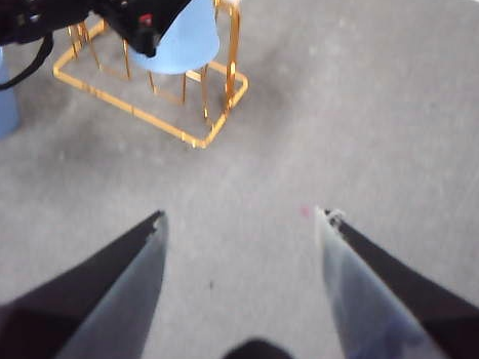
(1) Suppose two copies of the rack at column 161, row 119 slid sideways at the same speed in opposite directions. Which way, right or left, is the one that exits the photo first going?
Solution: Left.
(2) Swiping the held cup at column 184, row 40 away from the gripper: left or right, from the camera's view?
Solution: Left.
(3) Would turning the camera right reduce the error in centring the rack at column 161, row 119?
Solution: No.
